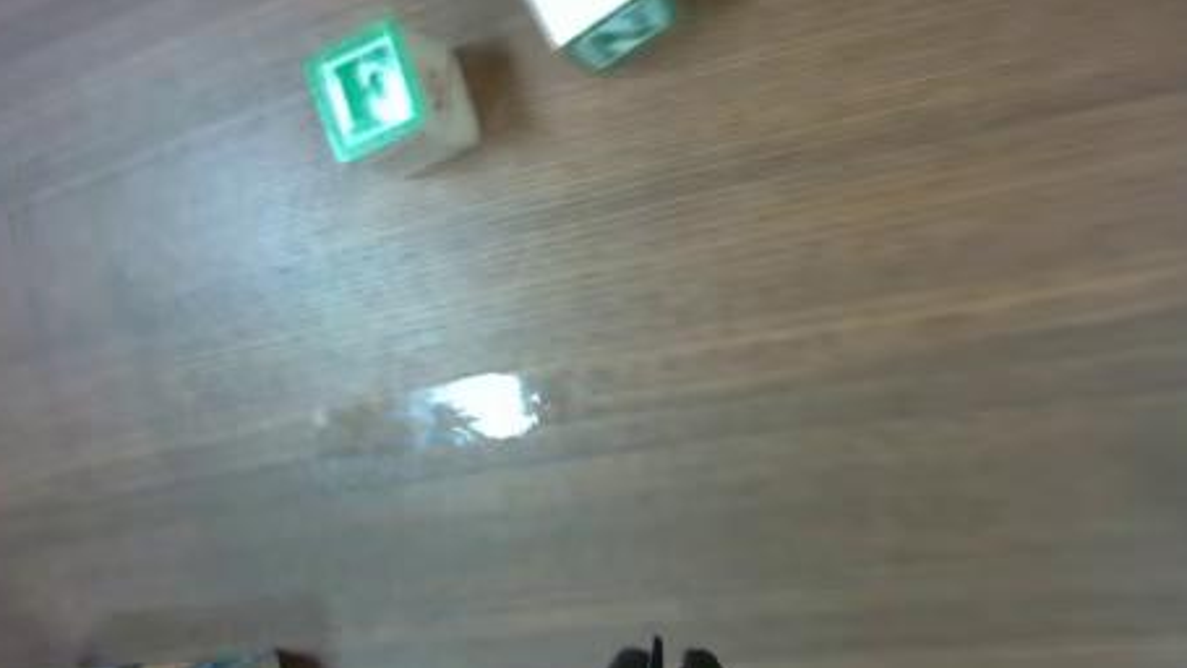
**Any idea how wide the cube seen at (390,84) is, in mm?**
39

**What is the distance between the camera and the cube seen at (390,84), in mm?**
217

